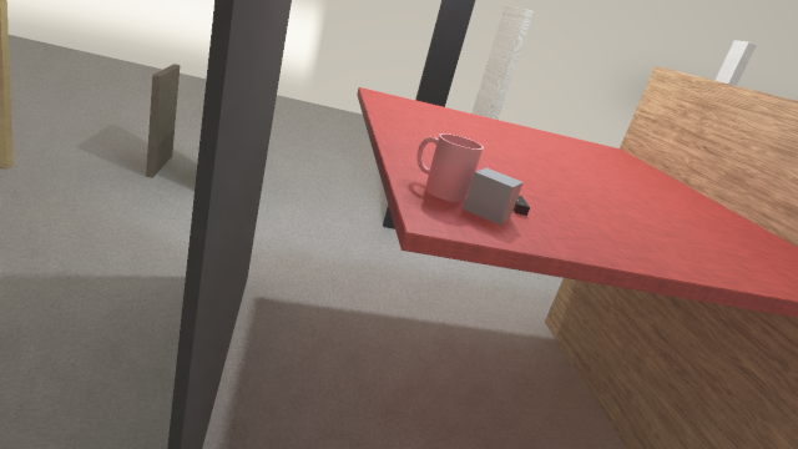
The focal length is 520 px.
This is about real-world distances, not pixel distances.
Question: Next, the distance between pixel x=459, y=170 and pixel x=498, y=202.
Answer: Approximately 88 millimeters.

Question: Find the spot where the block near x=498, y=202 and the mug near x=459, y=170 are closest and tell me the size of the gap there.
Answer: Approximately 14 millimeters.

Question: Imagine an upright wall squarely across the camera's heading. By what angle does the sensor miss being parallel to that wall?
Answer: Approximately 22 deg.

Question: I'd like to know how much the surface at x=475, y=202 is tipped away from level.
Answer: Approximately 90 deg.

